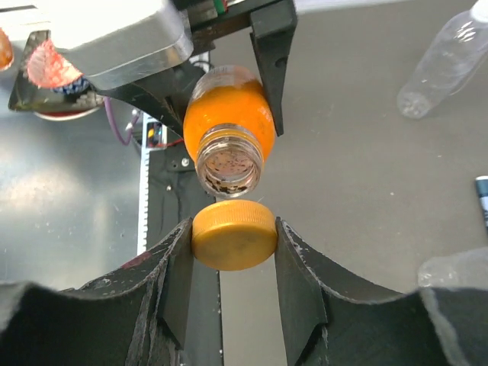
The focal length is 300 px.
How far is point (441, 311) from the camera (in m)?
0.03
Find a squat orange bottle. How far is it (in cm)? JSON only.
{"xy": [227, 125], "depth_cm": 17.5}
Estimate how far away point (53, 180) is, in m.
0.53
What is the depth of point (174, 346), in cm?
9.9
